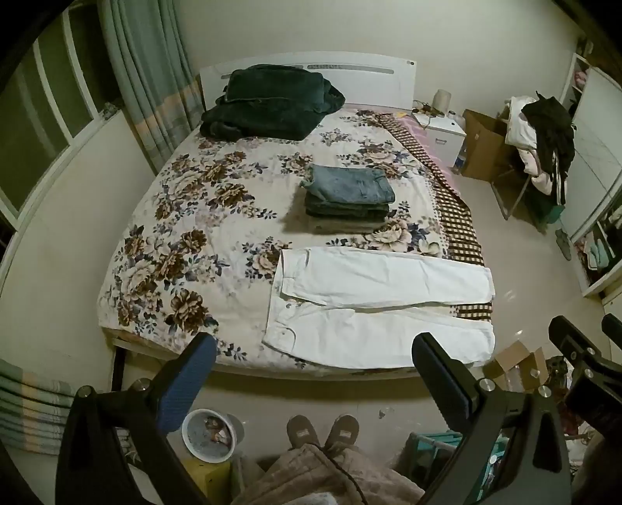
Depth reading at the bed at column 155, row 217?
It's 981 millimeters away.
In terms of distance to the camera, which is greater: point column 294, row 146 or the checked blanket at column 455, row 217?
Point column 294, row 146 is farther.
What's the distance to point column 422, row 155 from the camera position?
Approximately 1176 millimeters.
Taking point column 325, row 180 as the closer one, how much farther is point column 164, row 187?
263 millimeters, approximately.
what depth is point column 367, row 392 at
I'd say 1064 millimeters.
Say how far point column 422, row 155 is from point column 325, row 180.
About 764 millimeters apart.
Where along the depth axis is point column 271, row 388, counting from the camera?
Approximately 1067 millimeters.
